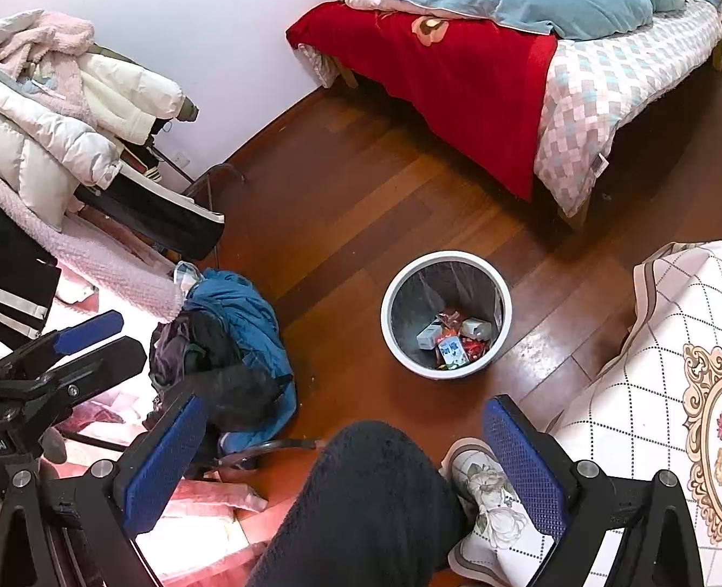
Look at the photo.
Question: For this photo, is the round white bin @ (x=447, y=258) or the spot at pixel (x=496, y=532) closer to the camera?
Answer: the spot at pixel (x=496, y=532)

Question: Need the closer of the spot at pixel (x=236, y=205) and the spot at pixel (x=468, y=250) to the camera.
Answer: the spot at pixel (x=468, y=250)

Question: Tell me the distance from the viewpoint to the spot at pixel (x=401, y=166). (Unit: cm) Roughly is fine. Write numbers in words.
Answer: one hundred sixteen centimetres

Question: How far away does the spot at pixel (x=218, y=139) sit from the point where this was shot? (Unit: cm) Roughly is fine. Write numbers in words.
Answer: one hundred fifty-two centimetres

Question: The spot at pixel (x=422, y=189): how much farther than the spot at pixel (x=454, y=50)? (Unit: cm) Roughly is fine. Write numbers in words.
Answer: forty-two centimetres

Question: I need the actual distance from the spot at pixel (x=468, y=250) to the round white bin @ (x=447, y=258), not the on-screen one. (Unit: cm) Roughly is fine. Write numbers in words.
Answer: thirty-two centimetres

